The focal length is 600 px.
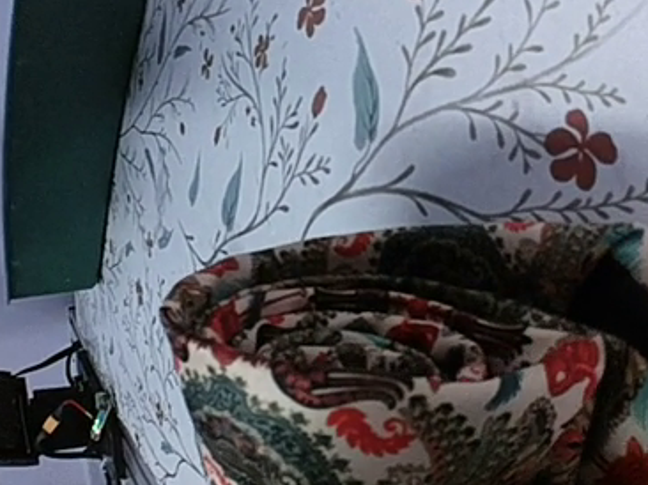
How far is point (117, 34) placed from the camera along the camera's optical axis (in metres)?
0.36

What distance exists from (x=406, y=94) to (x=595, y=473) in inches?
3.61

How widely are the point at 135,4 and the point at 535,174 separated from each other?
1.061ft

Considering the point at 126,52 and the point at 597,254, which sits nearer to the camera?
the point at 597,254

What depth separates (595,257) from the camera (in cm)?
8.5

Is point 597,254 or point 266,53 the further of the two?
point 266,53

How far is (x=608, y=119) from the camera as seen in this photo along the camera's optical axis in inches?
3.55

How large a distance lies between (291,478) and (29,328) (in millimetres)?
745

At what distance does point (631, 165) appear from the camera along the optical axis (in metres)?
0.09

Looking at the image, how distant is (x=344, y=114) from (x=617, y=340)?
3.96 inches

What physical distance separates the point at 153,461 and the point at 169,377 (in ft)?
0.34

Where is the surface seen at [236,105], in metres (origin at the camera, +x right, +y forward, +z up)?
(-0.034, 0.224, 0.052)

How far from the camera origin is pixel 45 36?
327mm

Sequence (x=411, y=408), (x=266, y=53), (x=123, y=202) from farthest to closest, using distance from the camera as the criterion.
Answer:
(x=123, y=202)
(x=266, y=53)
(x=411, y=408)

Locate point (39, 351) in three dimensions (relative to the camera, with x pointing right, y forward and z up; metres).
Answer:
(-0.371, 0.723, -0.144)

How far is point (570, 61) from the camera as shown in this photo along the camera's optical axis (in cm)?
9.5

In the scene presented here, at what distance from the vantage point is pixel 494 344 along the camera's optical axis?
0.258 feet

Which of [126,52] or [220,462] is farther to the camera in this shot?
[126,52]

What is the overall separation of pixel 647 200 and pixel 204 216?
0.663 ft

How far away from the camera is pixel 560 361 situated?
0.233ft

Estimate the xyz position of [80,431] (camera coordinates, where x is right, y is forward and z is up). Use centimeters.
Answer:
(-23.2, 52.4, -17.8)

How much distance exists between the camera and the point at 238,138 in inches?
8.79

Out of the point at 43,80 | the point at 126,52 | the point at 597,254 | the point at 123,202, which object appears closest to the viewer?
the point at 597,254
